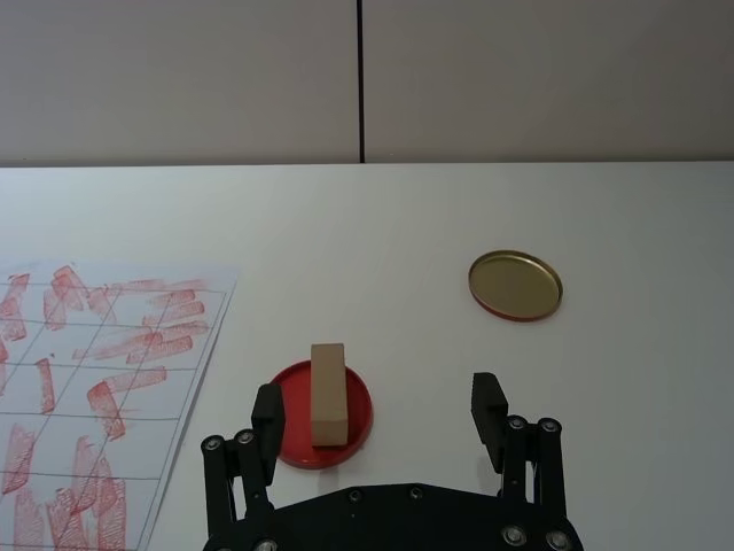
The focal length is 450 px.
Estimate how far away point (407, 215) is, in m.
0.38
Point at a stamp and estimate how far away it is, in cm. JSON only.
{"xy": [329, 395], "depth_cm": 22.3}
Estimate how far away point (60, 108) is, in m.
0.40
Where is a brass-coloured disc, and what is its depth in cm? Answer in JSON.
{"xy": [515, 286], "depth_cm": 32.8}
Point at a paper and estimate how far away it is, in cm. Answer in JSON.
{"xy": [102, 378], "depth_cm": 27.5}
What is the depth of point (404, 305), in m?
0.32
